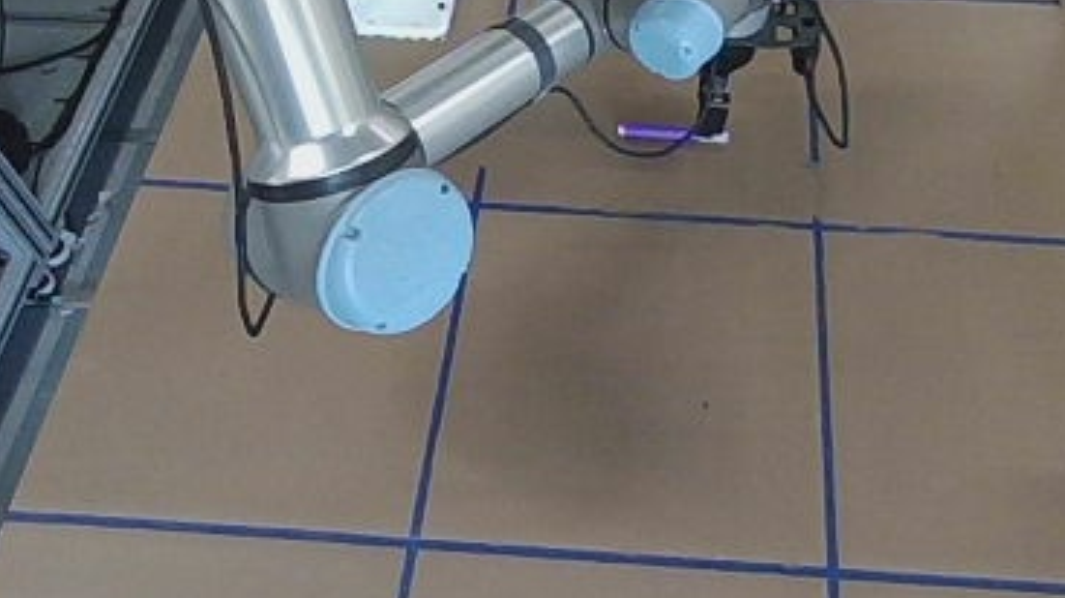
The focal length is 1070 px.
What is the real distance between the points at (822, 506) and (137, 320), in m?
0.750
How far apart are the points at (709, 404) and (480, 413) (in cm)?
23.6
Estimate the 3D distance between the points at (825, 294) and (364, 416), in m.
0.512
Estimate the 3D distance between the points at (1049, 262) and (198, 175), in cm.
99.2
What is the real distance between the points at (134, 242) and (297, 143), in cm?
63.3
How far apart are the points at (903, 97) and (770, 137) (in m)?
0.190
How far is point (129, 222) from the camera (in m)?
1.236
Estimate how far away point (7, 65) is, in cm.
235.5
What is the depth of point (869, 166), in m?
1.291
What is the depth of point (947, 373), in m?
1.130
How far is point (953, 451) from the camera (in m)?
1.081
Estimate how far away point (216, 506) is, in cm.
104.4
